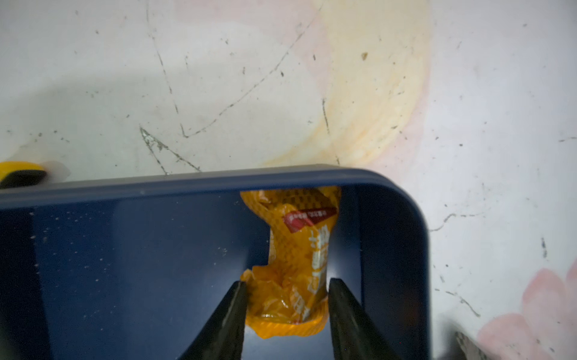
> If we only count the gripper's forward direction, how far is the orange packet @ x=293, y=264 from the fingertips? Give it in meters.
0.01 m
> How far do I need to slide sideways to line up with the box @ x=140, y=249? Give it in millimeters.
84 mm left
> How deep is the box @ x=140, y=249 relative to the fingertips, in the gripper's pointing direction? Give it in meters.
0.02 m
